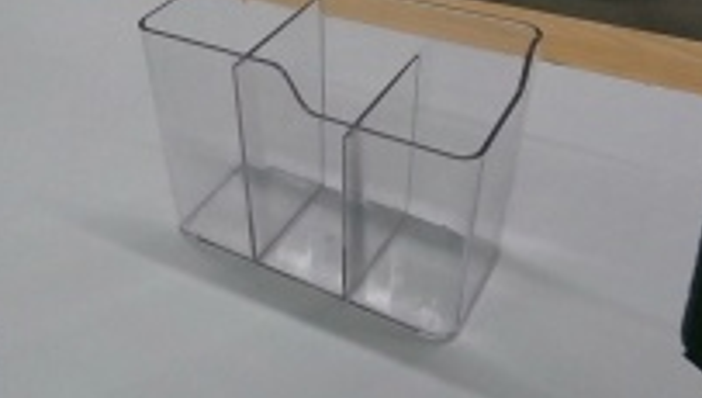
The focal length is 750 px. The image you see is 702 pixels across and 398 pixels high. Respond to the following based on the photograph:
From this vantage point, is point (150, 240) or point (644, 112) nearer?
point (150, 240)

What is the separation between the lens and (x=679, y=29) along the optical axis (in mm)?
1697

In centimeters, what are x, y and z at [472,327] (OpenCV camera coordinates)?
(4.3, 4.7, 28.8)

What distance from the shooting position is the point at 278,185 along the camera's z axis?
272mm

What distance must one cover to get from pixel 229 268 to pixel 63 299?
0.223 feet

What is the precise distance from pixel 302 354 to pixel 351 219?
0.177 feet

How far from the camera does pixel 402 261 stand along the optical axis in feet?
0.872

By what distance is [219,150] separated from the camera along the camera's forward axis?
27.7 cm

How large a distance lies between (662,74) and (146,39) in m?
0.319

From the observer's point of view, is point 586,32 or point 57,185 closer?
point 57,185

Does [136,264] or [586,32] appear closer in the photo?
[136,264]

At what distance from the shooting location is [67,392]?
261 millimetres

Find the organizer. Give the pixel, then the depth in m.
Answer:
[337,164], 0.250 m

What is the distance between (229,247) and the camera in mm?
311

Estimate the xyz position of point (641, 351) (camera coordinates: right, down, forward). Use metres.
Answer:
(0.101, 0.053, 0.281)

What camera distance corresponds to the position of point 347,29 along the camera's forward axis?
290 millimetres

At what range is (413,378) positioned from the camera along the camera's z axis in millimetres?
270

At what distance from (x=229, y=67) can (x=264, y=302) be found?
98 mm
